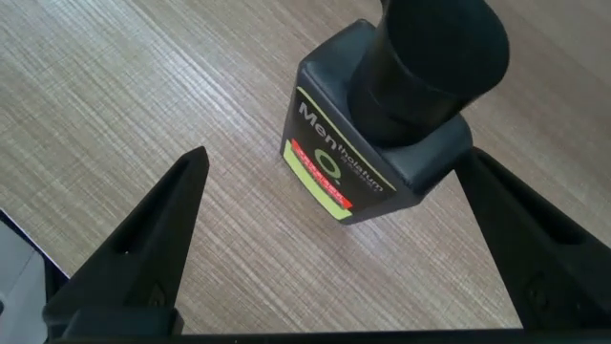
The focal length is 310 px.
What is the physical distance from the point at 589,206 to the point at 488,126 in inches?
3.66

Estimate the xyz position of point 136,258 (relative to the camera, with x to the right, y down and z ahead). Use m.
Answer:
(-0.039, 0.021, 0.073)

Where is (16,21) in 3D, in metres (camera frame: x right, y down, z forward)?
(-0.176, -0.092, 0.189)

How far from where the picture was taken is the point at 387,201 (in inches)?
4.77

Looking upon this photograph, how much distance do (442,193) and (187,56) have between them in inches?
7.53

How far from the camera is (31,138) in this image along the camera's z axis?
176 millimetres

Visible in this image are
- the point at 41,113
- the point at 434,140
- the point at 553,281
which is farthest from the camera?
the point at 41,113

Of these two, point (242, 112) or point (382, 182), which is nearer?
point (382, 182)

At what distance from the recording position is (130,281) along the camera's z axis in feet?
0.22

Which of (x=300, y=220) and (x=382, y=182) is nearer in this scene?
(x=382, y=182)

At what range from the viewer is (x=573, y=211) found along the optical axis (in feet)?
0.72

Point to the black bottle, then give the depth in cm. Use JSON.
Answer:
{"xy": [382, 143], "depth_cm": 10.1}

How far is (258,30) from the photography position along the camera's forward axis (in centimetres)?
21.5

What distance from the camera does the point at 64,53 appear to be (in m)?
0.19

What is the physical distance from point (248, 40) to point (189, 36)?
3.9 cm

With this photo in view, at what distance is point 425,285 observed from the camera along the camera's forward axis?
19.0 centimetres

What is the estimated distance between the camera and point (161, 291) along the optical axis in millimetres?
80

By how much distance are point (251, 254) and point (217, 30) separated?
0.493 feet
